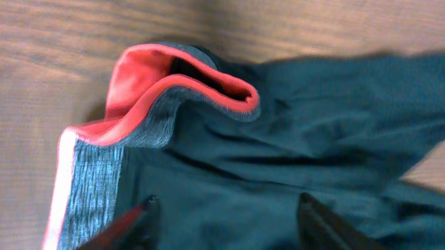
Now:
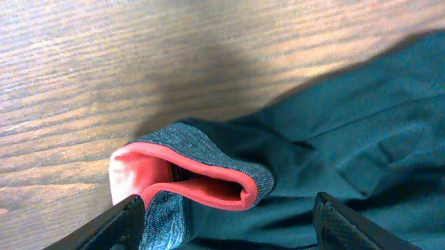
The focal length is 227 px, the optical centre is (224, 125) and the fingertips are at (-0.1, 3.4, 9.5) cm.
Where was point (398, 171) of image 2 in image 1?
[341, 146]
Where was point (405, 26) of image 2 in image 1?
[385, 41]
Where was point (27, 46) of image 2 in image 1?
out of view
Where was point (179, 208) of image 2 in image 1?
[174, 113]
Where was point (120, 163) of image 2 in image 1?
[130, 60]
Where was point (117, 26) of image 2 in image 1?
out of view
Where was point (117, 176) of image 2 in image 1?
[123, 72]
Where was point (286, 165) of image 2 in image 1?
[267, 112]
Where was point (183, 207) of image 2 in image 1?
[176, 115]
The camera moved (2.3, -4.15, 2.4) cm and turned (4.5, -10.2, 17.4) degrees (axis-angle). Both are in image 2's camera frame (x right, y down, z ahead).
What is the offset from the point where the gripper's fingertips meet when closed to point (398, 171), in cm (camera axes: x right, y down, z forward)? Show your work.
Match in image 1: (341, 146)
Lens distortion: small
With the camera's turn undone = (341, 146) rotated by (-4.5, 10.2, -17.4) degrees = (402, 120)
Disparity in y = 120 - 171 = -51 px
Pixels from centre = 120 - 125 = -5 px
Depth = (focal length × move down - pixels from centre × move ahead) / disparity = (227 × (-4.15) - (-5) × 2.4) / (-51) = (-942.05 - (-12)) / (-51) = -930.05 / (-51) = 18.2 cm
Right of the camera ≈ 14.2 cm
Down from the camera ≈ 3.8 cm
Offset = (right, down, depth) - fingertips = (14.2, 3.8, 18.2) - (-0.1, 3.4, 9.5) = (14.3, 0.4, 8.7) cm
Is that point where the fingertips would close? no
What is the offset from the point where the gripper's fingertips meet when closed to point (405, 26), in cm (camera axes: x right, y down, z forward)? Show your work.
Match in image 1: (385, 41)
Lens distortion: small
With the camera's turn undone = (385, 41) rotated by (-4.5, 10.2, -17.4) degrees = (411, -5)
Disparity in y = -5 - 26 = -31 px
Pixels from centre = -5 - 125 = -130 px
Depth = (focal length × move down - pixels from centre × move ahead) / disparity = (227 × (-4.15) - (-130) × 2.4) / (-31) = (-942.05 - (-312)) / (-31) = -630.05 / (-31) = 20.3 cm
Right of the camera ≈ 16.5 cm
Down from the camera ≈ -9.0 cm
Offset = (right, down, depth) - fingertips = (16.5, -9.0, 20.3) - (-0.1, 3.4, 9.5) = (16.6, -12.4, 10.8) cm
Is that point where the fingertips would close? no
